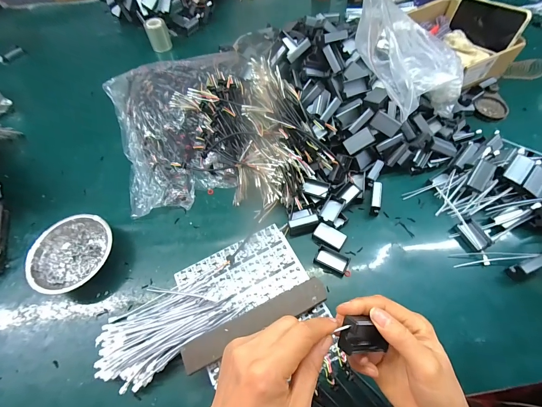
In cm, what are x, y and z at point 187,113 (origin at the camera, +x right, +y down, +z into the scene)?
(-16.1, -17.2, 52.0)

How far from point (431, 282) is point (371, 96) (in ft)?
1.075

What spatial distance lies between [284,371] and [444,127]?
53.2 centimetres

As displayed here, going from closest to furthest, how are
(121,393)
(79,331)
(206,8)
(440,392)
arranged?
(440,392) → (121,393) → (79,331) → (206,8)

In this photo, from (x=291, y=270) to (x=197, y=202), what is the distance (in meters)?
0.224

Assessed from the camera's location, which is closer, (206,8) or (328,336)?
(328,336)

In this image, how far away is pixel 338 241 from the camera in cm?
44.7

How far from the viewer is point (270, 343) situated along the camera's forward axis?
0.204m

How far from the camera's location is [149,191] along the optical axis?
51.3 cm

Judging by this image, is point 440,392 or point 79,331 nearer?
point 440,392

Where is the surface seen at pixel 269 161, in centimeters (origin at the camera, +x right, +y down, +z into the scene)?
(-0.2, -7.2, 46.8)

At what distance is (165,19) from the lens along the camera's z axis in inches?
28.37

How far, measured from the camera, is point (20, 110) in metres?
0.643

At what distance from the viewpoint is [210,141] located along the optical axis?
516 mm

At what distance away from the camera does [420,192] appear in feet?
1.618

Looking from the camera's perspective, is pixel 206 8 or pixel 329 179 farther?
pixel 206 8

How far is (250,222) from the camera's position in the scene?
0.486m

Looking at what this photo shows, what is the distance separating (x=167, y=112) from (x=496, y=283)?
629mm

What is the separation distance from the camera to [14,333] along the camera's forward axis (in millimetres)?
417

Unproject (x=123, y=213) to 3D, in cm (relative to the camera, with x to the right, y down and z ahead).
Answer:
(-27.4, 1.9, 50.6)

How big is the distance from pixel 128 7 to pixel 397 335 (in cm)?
96.1

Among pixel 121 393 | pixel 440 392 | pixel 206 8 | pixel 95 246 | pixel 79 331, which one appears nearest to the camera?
pixel 440 392

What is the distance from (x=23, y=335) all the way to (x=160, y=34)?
0.714 meters
